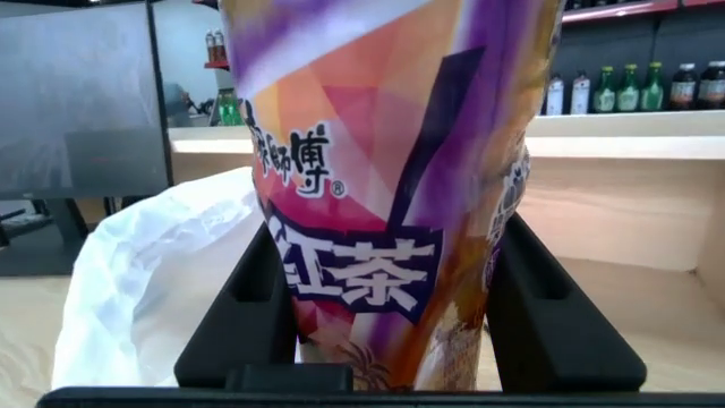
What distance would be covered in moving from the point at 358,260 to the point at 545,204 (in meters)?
0.47

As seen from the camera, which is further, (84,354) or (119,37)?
(119,37)

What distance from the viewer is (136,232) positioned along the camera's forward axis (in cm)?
39.3

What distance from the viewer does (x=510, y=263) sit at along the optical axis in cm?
8.9

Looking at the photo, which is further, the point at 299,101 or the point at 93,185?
the point at 93,185

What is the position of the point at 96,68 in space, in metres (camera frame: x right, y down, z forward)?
(-0.413, -0.213, 0.583)

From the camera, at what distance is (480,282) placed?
0.09 metres

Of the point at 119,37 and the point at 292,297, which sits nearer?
the point at 292,297

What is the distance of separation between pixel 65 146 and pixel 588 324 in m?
0.76

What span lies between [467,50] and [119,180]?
677 mm

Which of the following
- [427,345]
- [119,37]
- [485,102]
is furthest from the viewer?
[119,37]

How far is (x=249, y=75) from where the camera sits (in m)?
0.06

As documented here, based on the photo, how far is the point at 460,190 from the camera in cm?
6.8

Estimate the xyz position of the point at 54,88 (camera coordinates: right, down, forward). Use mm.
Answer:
(-490, -184, 597)

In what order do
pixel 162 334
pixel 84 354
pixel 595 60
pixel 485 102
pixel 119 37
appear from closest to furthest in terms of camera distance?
pixel 485 102
pixel 84 354
pixel 162 334
pixel 119 37
pixel 595 60

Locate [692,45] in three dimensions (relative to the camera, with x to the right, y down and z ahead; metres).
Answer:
(1.313, -0.621, 1.458)

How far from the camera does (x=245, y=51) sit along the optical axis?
6.3cm

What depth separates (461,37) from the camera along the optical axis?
0.05 m

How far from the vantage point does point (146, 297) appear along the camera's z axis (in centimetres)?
40.0

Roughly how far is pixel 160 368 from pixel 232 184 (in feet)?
0.62

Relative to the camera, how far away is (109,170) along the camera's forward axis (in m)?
0.60

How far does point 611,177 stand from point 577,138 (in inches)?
5.14

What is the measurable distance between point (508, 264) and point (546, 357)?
26mm
